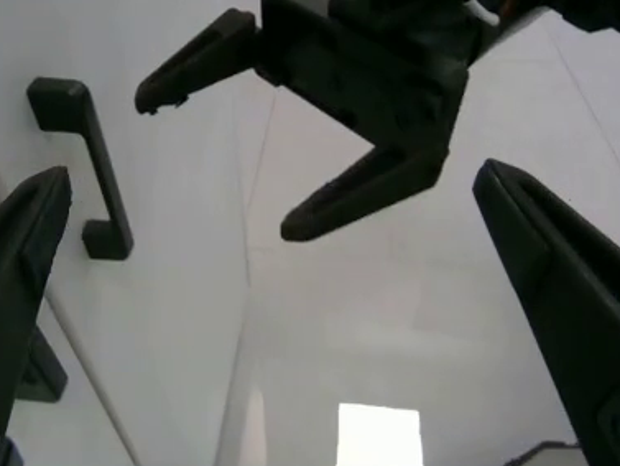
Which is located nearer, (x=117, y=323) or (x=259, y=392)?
(x=117, y=323)

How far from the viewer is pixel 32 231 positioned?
3.95 inches

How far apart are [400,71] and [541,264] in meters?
0.151

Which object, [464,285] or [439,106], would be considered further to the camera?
[464,285]

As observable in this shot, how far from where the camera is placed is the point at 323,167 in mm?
1252

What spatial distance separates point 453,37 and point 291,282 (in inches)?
31.31

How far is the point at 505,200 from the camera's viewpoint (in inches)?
4.93

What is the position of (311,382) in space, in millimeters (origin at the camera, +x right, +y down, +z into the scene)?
(0, 239, 876)

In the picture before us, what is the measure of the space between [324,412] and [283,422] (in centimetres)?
6.5

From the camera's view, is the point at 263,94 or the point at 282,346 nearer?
the point at 282,346

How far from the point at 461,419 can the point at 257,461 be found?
0.313 metres

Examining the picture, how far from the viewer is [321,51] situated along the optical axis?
0.266 metres

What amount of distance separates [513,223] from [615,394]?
0.133 feet

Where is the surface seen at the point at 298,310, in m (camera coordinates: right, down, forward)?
(-0.023, 0.137, 0.968)

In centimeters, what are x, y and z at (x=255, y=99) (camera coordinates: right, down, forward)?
(-15.1, -36.6, 146.1)

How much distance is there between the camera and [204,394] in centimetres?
62.4

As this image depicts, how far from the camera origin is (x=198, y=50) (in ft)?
0.870

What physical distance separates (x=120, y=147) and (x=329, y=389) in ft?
2.098

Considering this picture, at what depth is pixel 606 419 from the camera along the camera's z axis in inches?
3.76

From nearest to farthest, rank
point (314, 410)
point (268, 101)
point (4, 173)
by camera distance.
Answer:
point (4, 173) → point (314, 410) → point (268, 101)

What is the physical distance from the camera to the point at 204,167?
1.820ft

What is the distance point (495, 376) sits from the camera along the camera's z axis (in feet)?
2.962

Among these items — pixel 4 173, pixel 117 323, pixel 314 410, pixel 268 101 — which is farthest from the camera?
pixel 268 101
